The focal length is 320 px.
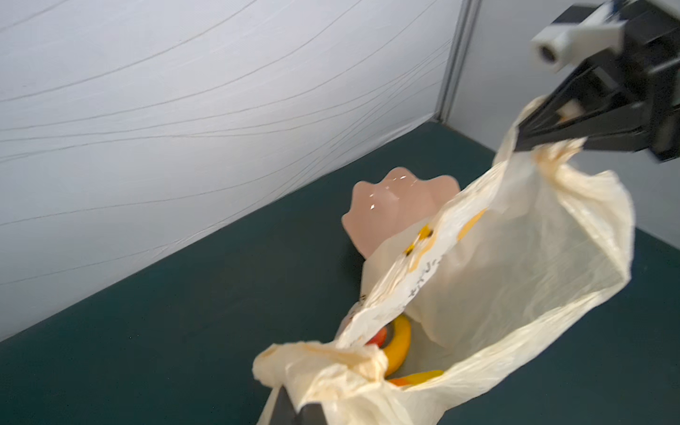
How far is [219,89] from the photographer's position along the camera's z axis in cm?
46.9

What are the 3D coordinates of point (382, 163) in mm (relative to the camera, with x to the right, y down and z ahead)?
(94, -106, 773)

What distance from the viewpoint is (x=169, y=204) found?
504 millimetres

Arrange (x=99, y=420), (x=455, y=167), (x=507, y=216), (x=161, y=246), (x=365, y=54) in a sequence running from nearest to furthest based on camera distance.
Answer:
1. (x=507, y=216)
2. (x=99, y=420)
3. (x=161, y=246)
4. (x=365, y=54)
5. (x=455, y=167)

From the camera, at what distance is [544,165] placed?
0.285 meters

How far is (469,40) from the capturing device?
796 mm

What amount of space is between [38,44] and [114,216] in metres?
0.228

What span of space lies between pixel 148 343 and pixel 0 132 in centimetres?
33.1

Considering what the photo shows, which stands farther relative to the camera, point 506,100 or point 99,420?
point 506,100

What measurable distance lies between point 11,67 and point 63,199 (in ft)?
0.519

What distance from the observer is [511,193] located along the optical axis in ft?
0.985

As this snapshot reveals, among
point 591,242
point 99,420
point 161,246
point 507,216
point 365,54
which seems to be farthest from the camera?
point 365,54

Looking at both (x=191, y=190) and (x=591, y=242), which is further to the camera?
(x=191, y=190)

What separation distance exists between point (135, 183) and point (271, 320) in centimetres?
29.3

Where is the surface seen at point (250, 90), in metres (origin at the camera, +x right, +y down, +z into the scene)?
(-0.147, -0.183, 0.507)

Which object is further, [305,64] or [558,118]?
[305,64]

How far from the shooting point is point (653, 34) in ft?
0.773

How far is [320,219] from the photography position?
653mm

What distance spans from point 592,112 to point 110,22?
0.469m

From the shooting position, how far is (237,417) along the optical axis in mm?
409

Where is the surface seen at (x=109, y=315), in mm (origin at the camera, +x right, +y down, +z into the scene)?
(-404, 168, 498)

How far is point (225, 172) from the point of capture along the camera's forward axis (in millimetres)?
551

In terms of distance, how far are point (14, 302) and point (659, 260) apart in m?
1.026
